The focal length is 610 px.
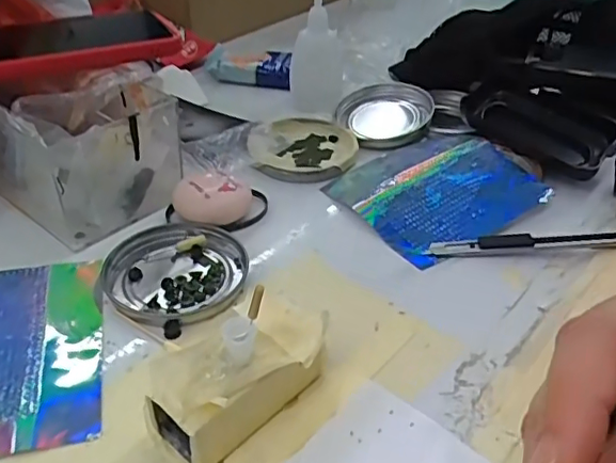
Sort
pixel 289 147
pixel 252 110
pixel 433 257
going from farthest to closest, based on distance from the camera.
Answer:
pixel 252 110
pixel 289 147
pixel 433 257

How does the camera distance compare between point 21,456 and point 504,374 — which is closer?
point 21,456

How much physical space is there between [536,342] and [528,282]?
0.05 m

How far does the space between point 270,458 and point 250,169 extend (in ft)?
0.74

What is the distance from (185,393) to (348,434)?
0.08 meters

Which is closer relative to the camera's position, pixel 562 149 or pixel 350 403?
pixel 350 403

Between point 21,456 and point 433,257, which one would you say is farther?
point 433,257

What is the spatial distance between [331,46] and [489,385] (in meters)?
0.33

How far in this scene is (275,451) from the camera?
26.1 cm

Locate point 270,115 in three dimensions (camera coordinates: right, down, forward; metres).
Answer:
(-0.034, -0.104, 0.551)

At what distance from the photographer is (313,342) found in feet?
0.87

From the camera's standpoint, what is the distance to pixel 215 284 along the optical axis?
0.35 meters

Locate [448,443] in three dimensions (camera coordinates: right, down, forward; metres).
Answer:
(0.062, 0.093, 0.267)

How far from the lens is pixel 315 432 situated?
27.2cm

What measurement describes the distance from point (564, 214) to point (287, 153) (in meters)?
0.20

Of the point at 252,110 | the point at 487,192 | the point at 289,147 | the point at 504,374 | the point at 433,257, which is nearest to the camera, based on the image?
the point at 504,374

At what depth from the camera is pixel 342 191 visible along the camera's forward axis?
0.42 m

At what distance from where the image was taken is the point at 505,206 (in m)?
0.41

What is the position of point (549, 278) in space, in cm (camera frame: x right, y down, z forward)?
(14.1, 2.8, 35.6)

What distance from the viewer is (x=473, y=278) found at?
35.3 centimetres

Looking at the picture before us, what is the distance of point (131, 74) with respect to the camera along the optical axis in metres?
0.40

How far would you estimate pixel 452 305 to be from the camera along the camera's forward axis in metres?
0.33

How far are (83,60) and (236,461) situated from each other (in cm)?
29.2
